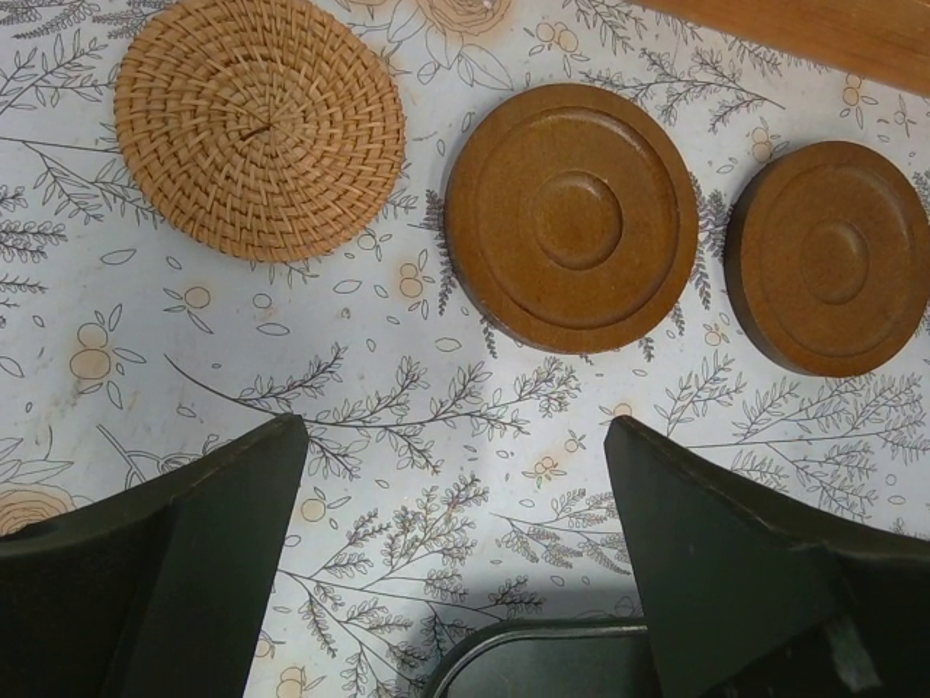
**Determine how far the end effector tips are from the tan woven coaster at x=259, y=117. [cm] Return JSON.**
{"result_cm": 13.7}

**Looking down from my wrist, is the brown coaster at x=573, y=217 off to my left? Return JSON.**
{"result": false}

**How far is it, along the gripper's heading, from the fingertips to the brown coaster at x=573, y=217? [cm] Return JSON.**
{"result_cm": 11.2}

